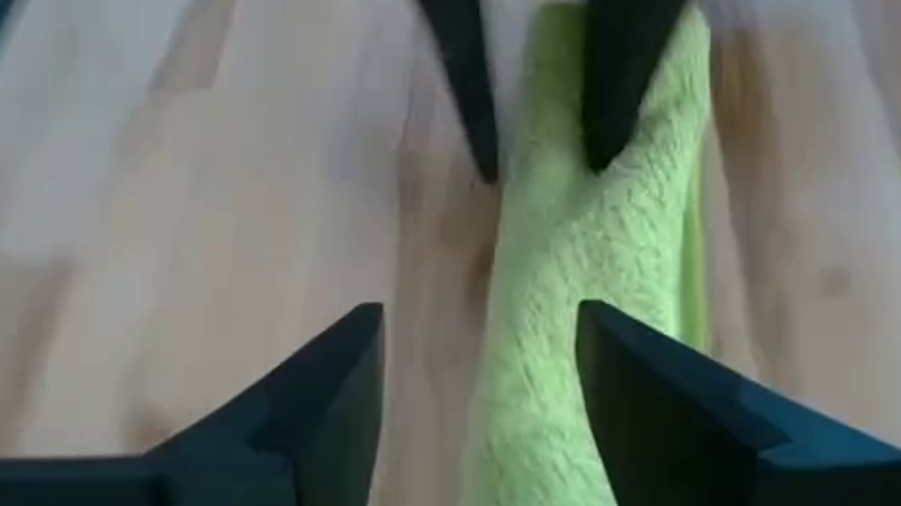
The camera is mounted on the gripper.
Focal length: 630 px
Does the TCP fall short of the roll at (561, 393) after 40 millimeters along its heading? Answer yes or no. no
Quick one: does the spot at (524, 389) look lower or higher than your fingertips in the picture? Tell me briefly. In the picture, the spot at (524, 389) appears lower than the fingertips.
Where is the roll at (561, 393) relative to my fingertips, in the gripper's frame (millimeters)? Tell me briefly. It's 22 millimeters right, 34 millimeters down and 28 millimeters forward.
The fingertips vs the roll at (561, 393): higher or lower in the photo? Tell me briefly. In the photo, the fingertips appear higher than the roll at (561, 393).
